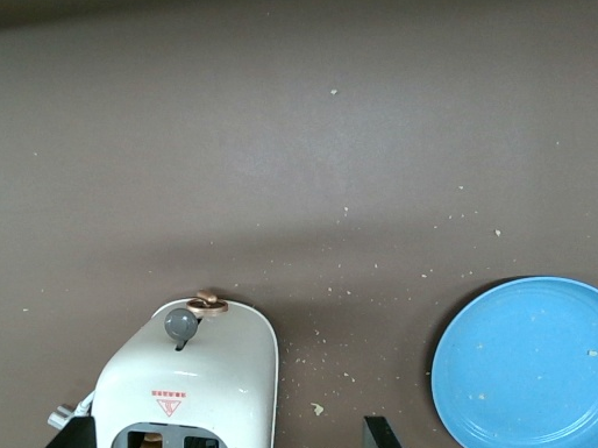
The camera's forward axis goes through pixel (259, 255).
from the fingertips to the toaster, what's the x, y, z offset in m? axes are x right, y down, z forward.
(-0.036, 0.025, 0.147)
